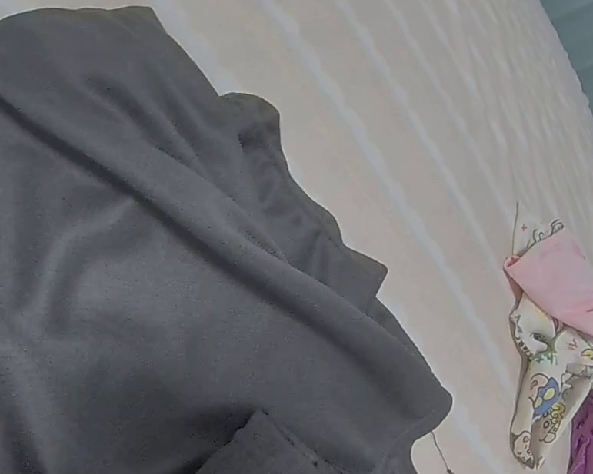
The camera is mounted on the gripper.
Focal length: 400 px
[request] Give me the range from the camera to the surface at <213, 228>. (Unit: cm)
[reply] About 15.6 cm.
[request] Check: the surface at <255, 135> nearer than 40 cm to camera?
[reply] Yes.
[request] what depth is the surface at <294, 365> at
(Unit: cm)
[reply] About 18.0 cm.
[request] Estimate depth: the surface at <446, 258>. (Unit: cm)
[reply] About 32.0 cm.
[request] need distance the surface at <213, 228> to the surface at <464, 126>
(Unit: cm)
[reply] About 33.8 cm.
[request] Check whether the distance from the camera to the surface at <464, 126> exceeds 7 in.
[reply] Yes.
